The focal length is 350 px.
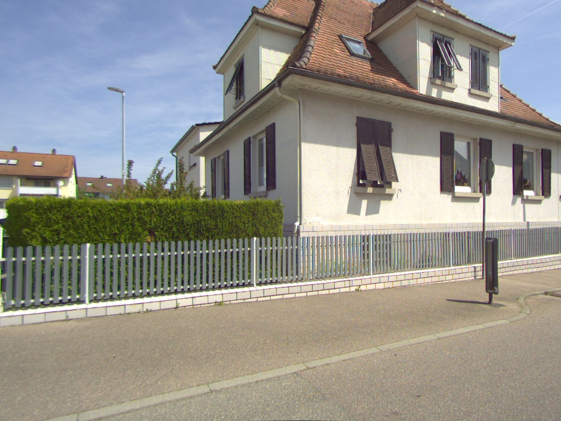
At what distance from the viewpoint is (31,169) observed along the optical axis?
49.3 metres

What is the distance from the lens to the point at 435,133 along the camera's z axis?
9.66m

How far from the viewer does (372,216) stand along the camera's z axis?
862 centimetres

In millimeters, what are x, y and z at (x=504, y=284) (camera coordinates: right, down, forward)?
(5174, 1640, 7628)

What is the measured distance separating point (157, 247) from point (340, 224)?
410cm

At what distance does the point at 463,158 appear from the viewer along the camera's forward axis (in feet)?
34.9

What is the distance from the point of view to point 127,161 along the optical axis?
29.2ft

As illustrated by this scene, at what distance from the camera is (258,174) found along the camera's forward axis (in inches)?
418

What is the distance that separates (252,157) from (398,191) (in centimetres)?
438

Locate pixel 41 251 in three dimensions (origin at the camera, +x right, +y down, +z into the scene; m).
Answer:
(-3.36, 0.56, 5.11)

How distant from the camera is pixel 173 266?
6121 millimetres

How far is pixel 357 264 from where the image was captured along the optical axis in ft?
25.7

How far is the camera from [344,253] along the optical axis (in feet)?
25.9

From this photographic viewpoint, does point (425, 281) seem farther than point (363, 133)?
No

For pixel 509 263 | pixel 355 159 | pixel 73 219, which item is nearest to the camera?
pixel 73 219

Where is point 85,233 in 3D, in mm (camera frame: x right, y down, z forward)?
(-3077, 357, 5680)

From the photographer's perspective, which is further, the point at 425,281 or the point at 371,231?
the point at 371,231

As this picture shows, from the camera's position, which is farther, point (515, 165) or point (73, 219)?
point (515, 165)

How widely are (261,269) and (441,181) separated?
6.29 metres

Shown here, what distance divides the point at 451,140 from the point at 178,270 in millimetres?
8406

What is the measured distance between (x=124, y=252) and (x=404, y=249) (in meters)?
5.72

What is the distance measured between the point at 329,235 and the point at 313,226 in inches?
33.9

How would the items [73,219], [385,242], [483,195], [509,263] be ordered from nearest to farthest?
[73,219], [385,242], [509,263], [483,195]
